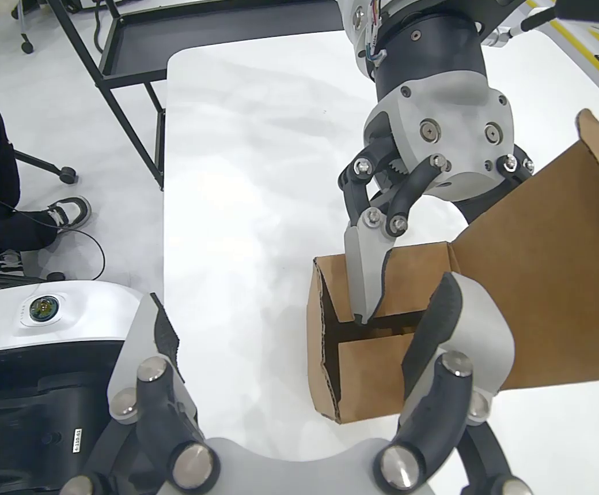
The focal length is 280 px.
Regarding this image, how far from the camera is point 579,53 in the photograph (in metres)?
1.483

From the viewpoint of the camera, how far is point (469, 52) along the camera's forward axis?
5.41 inches

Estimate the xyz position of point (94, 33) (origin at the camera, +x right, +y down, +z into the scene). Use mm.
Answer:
(-1165, -1217, 1582)

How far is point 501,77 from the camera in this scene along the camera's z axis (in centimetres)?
37.0

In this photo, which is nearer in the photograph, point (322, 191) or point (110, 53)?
point (322, 191)

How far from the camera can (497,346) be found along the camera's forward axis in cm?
7.3

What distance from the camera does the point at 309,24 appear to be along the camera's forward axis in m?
0.858

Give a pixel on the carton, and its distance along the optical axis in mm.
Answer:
(370,375), 126 mm

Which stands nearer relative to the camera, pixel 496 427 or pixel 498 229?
pixel 498 229

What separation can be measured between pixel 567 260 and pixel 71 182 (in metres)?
1.318

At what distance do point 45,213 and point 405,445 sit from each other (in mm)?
1124

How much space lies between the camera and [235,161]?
29.7 cm

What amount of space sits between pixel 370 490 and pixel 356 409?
80mm

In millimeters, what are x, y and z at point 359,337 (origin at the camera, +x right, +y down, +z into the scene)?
(29, 46, 135)

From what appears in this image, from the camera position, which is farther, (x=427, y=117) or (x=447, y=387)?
(x=427, y=117)

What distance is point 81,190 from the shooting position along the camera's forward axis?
100.5 cm

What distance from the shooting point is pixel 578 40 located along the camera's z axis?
1.509 meters

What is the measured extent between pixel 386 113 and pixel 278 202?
6.00 inches
